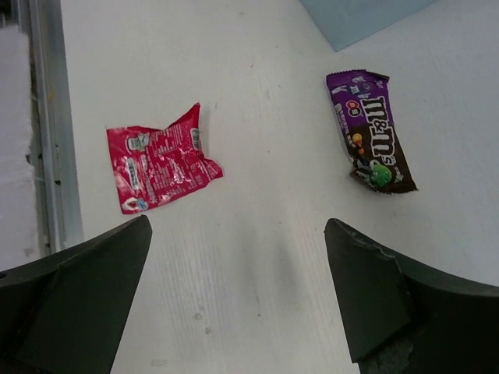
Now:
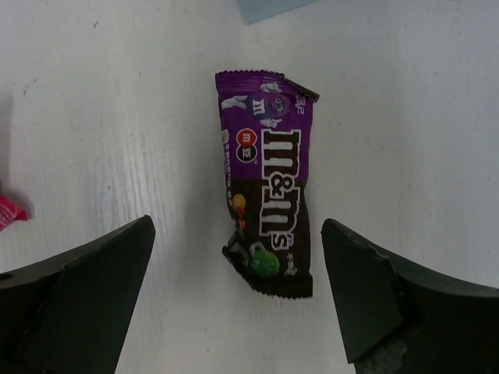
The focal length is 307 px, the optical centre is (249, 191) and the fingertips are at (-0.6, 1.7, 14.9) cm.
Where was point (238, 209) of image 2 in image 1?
[357, 142]
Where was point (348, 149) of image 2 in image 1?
[414, 108]
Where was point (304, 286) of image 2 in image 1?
[410, 185]
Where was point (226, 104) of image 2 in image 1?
[335, 91]
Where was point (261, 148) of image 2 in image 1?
[363, 108]
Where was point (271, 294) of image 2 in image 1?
[389, 192]
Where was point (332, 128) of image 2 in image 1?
[400, 98]
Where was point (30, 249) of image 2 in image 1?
[222, 197]
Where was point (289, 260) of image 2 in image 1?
[396, 170]
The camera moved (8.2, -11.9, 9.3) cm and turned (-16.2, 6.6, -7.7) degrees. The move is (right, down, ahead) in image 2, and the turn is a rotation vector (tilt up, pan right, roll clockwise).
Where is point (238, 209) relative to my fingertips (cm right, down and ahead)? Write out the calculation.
In image 1: (357, 142)
Lens distortion: small
Without the rotation = (357, 142) rotated by (16.2, -6.6, 7.7) degrees = (337, 64)
Shift in y = 64 - 209 = -145 px
Pixels from centre = 64 - 191 = -127 px
Depth = (focal length * move down - pixels from centre * move ahead) / shift = (307 * (-11.9) - (-127) * 9.3) / (-145) = (-3653.3 - (-1181.1)) / (-145) = -2472.2 / (-145) = 17.0 cm
Right of the camera = (x - centre x) * depth / focal length = (238 - 249) * 17.0 / 307 = -0.6 cm
Down from the camera = (y - centre y) * depth / focal length = (209 - 191) * 17.0 / 307 = 1.0 cm
Offset = (right, down, depth) - fingertips = (-0.6, 1.0, 17.0) - (-0.6, 1.7, 14.9) = (0.0, -0.7, 2.1) cm
If I closed now, would that point be between the fingertips? no
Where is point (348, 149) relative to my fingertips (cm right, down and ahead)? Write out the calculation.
In image 1: (414, 108)
Lens distortion: small
Without the rotation = (414, 108) rotated by (16.2, -6.6, 7.7) degrees = (402, 36)
Shift in y = 36 - 149 = -113 px
Pixels from centre = 36 - 191 = -155 px
Depth = (focal length * move down - pixels from centre * move ahead) / shift = (307 * (-11.9) - (-155) * 9.3) / (-113) = (-3653.3 - (-1441.5)) / (-113) = -2211.8 / (-113) = 19.6 cm
Right of the camera = (x - centre x) * depth / focal length = (348 - 249) * 19.6 / 307 = 6.3 cm
Down from the camera = (y - centre y) * depth / focal length = (149 - 191) * 19.6 / 307 = -2.7 cm
Offset = (right, down, depth) - fingertips = (6.3, -2.7, 19.6) - (-0.6, 1.7, 14.9) = (6.9, -4.4, 4.7) cm
If I closed now, would that point be between the fingertips? no
